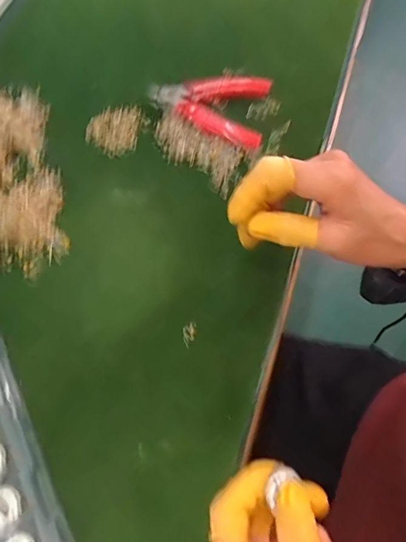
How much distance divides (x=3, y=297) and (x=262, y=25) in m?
0.465

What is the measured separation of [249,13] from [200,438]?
0.519 meters

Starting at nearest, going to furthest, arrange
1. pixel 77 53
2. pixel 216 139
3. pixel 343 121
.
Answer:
1. pixel 216 139
2. pixel 77 53
3. pixel 343 121

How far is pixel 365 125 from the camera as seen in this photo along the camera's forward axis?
1476 mm

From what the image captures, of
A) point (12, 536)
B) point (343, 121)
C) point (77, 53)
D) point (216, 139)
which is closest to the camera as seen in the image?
point (12, 536)

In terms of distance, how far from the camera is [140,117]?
1.286 feet

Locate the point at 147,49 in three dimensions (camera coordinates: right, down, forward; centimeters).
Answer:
(-8.7, -34.6, 61.2)

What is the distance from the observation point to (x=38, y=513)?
0.261 meters

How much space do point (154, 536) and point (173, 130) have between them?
0.342m

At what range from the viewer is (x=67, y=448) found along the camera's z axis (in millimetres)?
281

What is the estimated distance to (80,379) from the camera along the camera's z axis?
0.302m

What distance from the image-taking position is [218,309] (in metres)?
0.326

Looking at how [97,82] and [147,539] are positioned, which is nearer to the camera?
[147,539]

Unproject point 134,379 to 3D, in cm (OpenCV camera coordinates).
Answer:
(-5.4, 8.6, 30.9)

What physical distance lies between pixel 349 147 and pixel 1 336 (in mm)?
1563

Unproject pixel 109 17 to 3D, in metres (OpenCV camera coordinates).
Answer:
(-0.142, -0.384, 0.592)

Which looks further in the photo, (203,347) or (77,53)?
(77,53)

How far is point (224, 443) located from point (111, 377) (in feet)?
0.330

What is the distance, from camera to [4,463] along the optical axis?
10.76 inches

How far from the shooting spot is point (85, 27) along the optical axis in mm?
605

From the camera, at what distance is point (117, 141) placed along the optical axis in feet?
1.261

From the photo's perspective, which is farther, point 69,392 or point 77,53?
point 77,53

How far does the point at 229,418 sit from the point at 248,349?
0.055 meters
